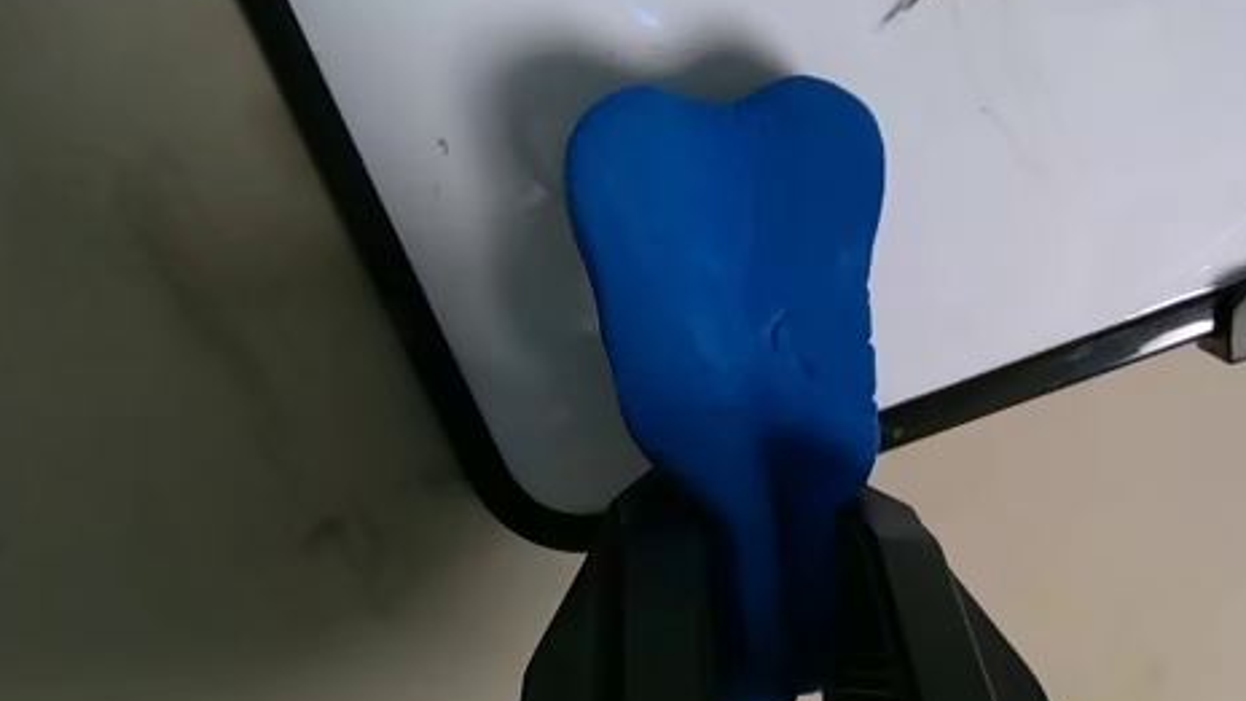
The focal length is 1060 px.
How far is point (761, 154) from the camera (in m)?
0.127
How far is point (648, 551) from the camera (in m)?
0.108
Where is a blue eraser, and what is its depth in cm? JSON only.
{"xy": [723, 216], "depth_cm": 12.1}
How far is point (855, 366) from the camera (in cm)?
12.6
